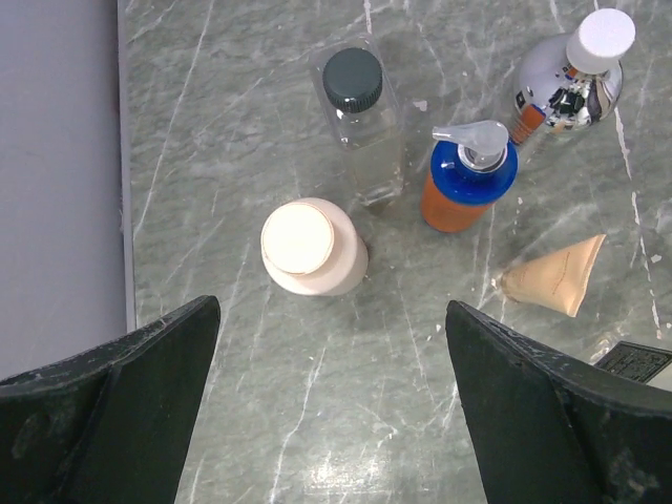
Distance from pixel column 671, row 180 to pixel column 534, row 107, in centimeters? distance from pixel column 534, row 107 to pixel column 671, row 180 is roughly 19.3 cm
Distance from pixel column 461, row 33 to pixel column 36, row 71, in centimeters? distance from pixel column 36, row 71 to pixel column 461, row 33 is roughly 41.8 cm
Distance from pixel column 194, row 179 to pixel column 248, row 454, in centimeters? distance from pixel column 248, row 454 to pixel column 194, row 179 is roughly 28.8 cm
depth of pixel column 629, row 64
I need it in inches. In this image, the depth of pixel column 629, row 64 is roughly 15.4 in.
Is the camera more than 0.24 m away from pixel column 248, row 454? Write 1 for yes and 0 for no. 1
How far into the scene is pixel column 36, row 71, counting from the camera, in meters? Measured from the camera, pixel column 36, row 71 is 0.388 m away.
